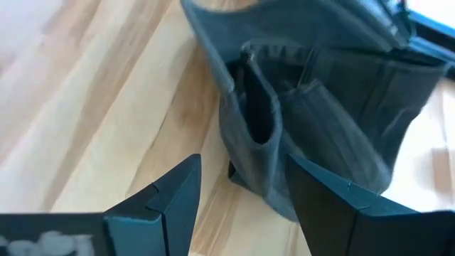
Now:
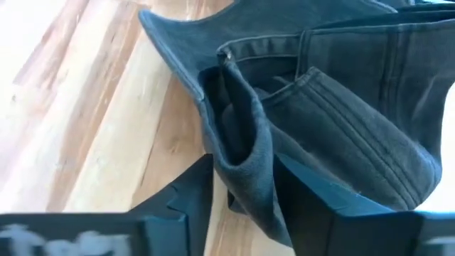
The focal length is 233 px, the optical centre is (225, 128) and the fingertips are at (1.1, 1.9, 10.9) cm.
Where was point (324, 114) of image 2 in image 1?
[317, 120]
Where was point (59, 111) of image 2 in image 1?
[84, 69]
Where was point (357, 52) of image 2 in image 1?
[351, 76]
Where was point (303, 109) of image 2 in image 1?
[301, 112]
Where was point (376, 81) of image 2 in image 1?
[361, 103]
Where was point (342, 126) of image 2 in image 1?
[328, 132]
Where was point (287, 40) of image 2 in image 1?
[298, 51]
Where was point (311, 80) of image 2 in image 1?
[312, 90]
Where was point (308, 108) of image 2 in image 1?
[305, 112]
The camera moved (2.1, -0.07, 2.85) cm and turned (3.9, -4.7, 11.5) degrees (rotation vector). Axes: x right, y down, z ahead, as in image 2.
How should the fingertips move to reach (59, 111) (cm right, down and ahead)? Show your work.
Match in image 1: (84, 69)
Lens distortion: small
Corrected for the turn = (84, 69) rotated by (-3.9, 4.7, -11.5) degrees = (103, 113)
Disparity in x = 103 − 59 = 44 px
Pixels from centre = 103 − 225 = -122 px
Depth = (focal length × move right − pixels from centre × move ahead) ÷ disparity = (233 × 2.1 − (-122) × 2.85) ÷ 44 = (489.3 − (-347.7)) ÷ 44 = 837 ÷ 44 = 19.0 cm
Right of the camera ≈ -13.8 cm
Down from the camera ≈ -1.4 cm
Offset = (right, down, depth) − fingertips = (-13.8, -1.4, 19.0) − (1.1, 1.9, 10.9) = (-14.9, -3.3, 8.1) cm
Between the fingers? no
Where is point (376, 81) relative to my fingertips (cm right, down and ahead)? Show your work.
Match in image 1: (361, 103)
Lens distortion: small
Corrected for the turn = (361, 103) rotated by (-3.9, 4.7, -11.5) degrees = (380, 88)
Disparity in y = 88 − 81 = 7 px, too small to triangulate
Depth ≈ 16.1 cm
Right of the camera ≈ 10.6 cm
Down from the camera ≈ -3.3 cm
Offset = (right, down, depth) − fingertips = (10.6, -3.3, 16.1) − (1.1, 1.9, 10.9) = (9.5, -5.2, 5.2) cm
Between the fingers? no
